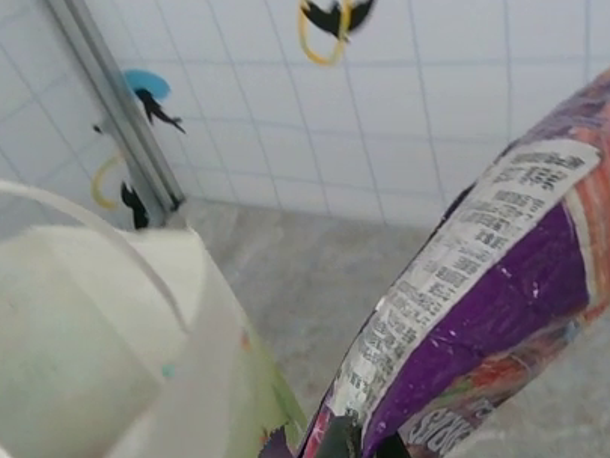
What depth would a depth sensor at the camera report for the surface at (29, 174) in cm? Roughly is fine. 70 centimeters
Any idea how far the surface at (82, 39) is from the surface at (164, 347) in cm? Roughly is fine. 47 centimeters
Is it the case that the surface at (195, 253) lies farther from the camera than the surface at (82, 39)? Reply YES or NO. NO
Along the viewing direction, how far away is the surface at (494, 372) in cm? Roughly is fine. 9 centimeters
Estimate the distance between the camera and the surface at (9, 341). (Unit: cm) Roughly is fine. 34 centimeters
